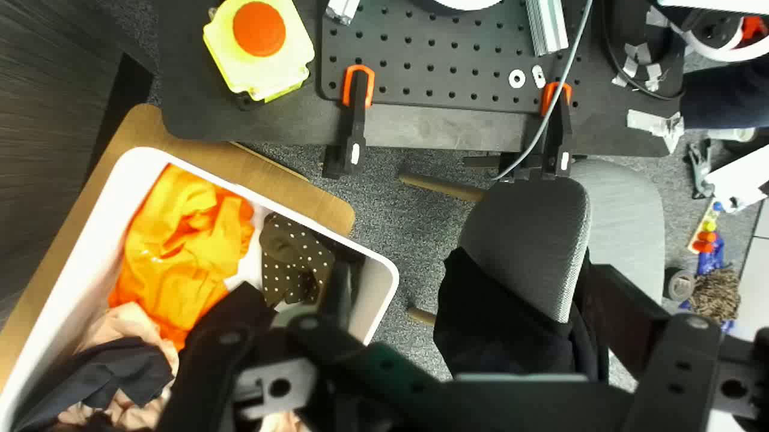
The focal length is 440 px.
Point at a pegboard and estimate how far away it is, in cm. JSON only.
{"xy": [441, 56], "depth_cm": 45.6}
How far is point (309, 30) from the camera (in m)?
0.427
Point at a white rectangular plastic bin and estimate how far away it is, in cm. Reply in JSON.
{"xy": [75, 303], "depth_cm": 42.8}
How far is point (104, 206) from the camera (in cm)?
39.0
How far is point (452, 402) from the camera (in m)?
0.078
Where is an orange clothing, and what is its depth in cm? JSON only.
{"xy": [190, 228], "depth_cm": 51.1}
